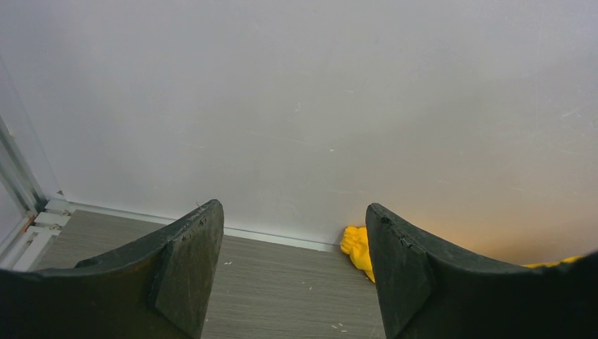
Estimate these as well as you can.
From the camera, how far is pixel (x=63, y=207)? It's 547 millimetres away.
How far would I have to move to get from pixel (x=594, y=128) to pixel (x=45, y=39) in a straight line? Roughly 712 millimetres in a straight line.
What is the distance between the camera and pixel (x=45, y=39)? Depth: 350 millimetres.
